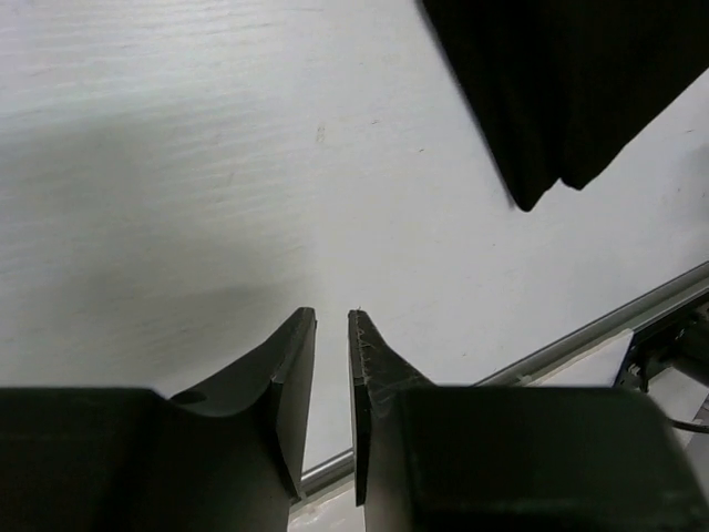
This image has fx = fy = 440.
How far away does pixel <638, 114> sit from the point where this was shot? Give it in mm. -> 260 mm.
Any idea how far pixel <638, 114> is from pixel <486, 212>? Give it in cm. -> approx 11.7 cm
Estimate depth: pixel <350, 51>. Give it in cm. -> Approximately 16.4 cm.
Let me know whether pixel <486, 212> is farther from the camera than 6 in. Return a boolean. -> true
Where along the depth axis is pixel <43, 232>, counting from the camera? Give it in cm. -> Roughly 14.1 cm from the viewpoint.
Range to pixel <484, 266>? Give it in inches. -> 10.4 in.
